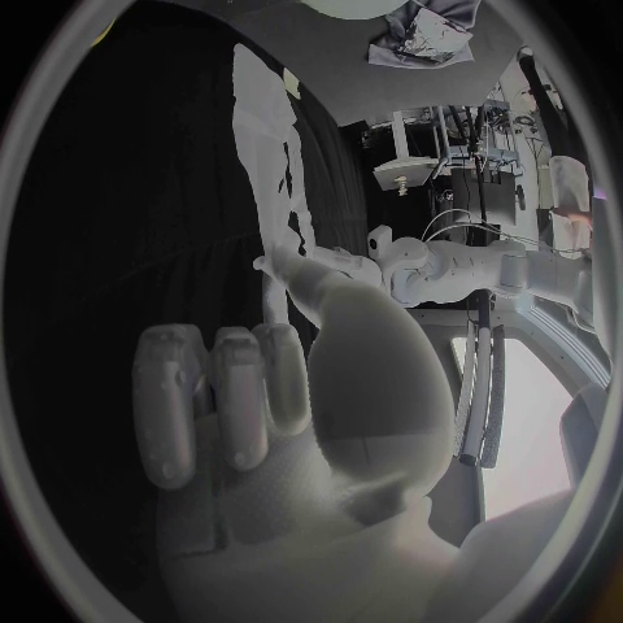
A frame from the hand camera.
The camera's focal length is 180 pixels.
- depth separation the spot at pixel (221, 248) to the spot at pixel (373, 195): 6 ft.
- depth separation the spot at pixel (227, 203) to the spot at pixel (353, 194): 4 ft.
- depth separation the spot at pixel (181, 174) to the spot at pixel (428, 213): 5 ft.
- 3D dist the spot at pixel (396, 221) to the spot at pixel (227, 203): 8 ft.
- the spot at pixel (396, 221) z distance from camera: 7 ft.
